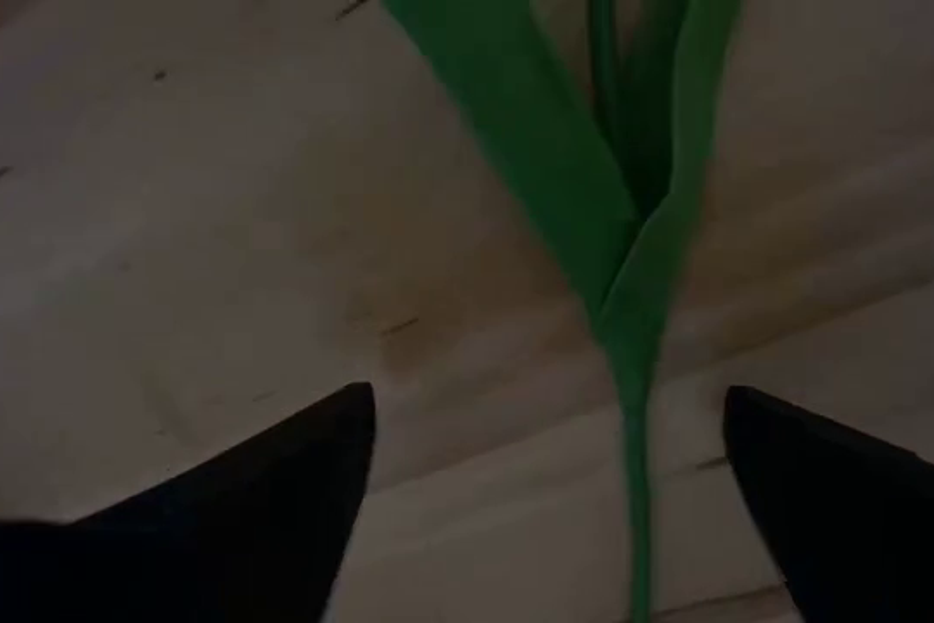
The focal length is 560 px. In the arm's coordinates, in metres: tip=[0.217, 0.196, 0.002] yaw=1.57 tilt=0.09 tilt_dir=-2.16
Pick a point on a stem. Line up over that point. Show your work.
Stem: pixel (639, 468)
Spot straight below the gripper: (557, 398)
Offset right in the picture ≈ 0.018 m
Offset up in the picture ≈ -0.016 m
Picture right, in the arm's axes = (cos(yaw), sin(yaw)) = (cos(1.57), sin(1.57)) = (0.001, 1.000)
Picture up, in the arm's axes = (-sin(yaw), cos(yaw)) = (-1.000, 0.001)
Move = offset right × picture right + offset up × picture up = 0.018 × (0.001, 1.000) + (-0.016) × (-1.000, 0.001) = (0.016, 0.018) m
Goal = tip + move = (0.217, 0.196) + (0.016, 0.018) = (0.233, 0.214) m
Distance to move = √(0.016² + 0.018²) = 0.024 m
Lined up to begin with (within 0.02 m)? 0.024 ≥ 0.02, so no
